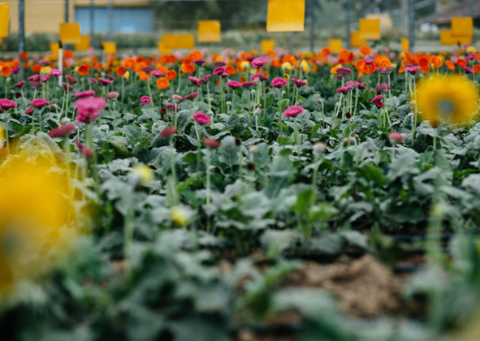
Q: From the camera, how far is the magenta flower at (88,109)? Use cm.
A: 192
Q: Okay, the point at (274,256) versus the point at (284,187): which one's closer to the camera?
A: point at (274,256)
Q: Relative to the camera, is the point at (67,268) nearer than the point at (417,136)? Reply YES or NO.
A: YES
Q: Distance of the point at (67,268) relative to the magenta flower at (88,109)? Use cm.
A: 48
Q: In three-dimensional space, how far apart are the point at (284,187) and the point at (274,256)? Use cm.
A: 35
